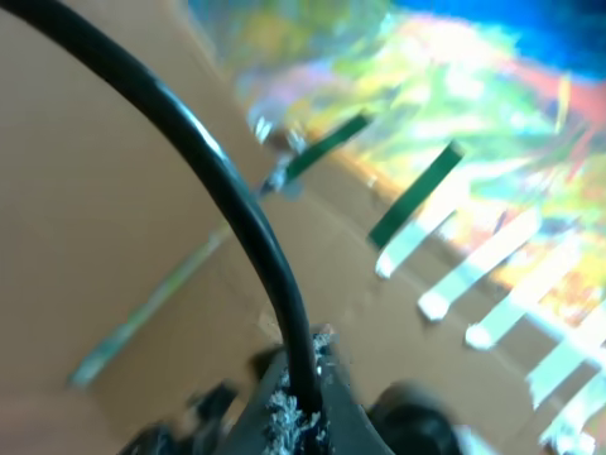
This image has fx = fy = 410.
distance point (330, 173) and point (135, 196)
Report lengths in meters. roughly 0.495 m
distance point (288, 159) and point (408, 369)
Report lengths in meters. roughly 0.601 m
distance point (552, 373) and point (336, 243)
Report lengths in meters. roughly 0.534 m
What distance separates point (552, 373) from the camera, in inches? roughly 32.2 in
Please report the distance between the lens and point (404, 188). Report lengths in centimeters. roughly 100.9 cm
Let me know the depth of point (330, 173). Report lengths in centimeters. roughly 107.3 cm
